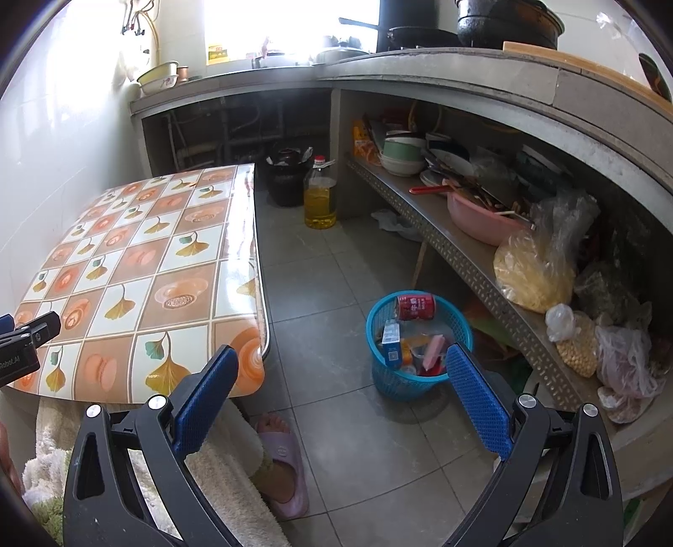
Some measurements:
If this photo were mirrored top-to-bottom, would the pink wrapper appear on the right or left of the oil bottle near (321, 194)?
right
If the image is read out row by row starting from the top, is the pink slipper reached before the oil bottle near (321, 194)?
no
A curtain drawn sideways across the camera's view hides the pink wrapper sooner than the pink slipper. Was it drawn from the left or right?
right
